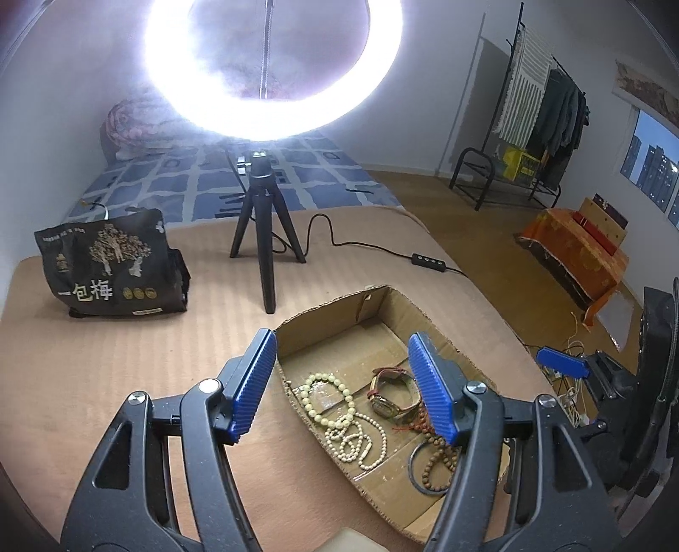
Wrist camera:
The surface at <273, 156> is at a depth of 84.1 cm.
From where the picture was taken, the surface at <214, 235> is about 44.8 cm away.
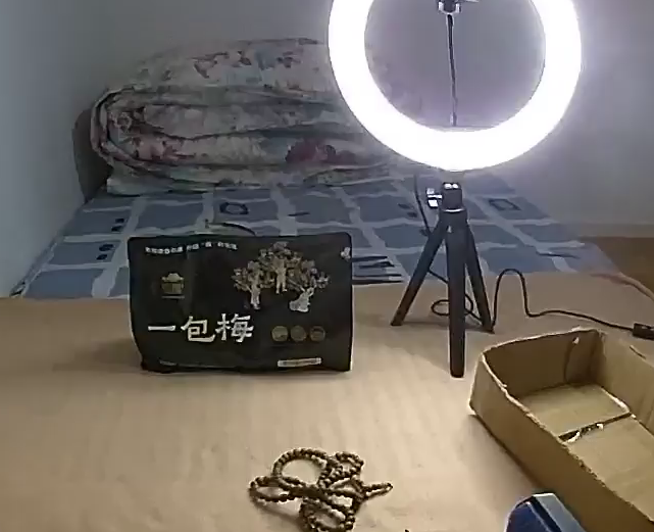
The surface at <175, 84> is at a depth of 130.3 cm.
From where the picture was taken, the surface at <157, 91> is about 129.9 cm away.
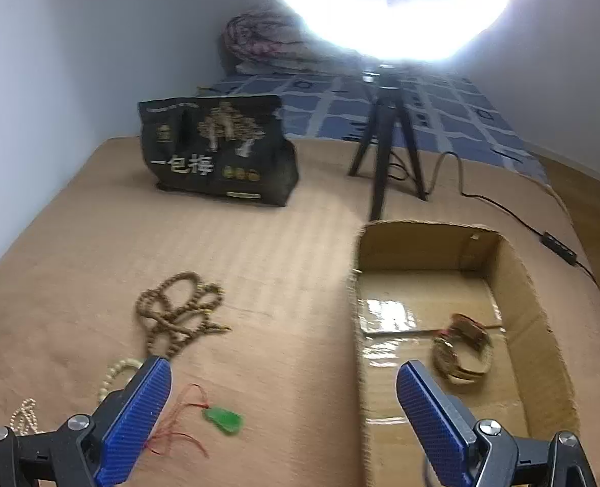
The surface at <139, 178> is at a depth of 50.9 cm.
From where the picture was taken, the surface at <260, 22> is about 90.5 cm away.
